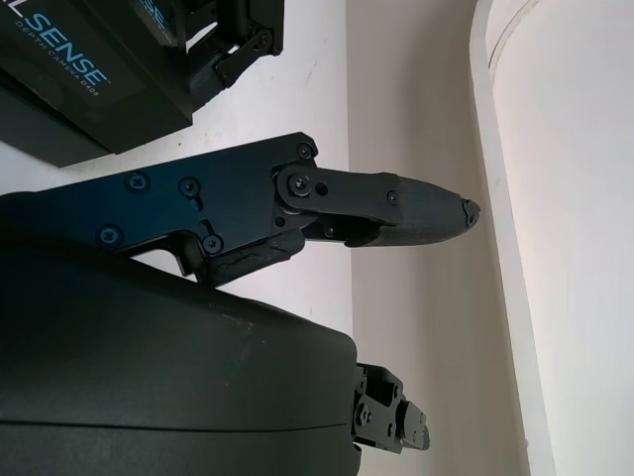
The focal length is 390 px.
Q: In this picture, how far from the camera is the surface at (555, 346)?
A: The estimated depth of the surface at (555, 346) from the camera is 22.6 inches.
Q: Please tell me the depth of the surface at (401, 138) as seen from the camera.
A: The distance between the lens and the surface at (401, 138) is 27.9 inches.
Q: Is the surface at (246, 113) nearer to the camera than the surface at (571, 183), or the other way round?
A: The nearer to the camera, of the surface at (571, 183) and the surface at (246, 113), is the surface at (246, 113).
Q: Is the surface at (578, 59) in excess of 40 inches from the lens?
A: nope
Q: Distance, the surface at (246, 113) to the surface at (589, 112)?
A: distance from the surface at (246, 113) to the surface at (589, 112) is roughly 21.7 inches
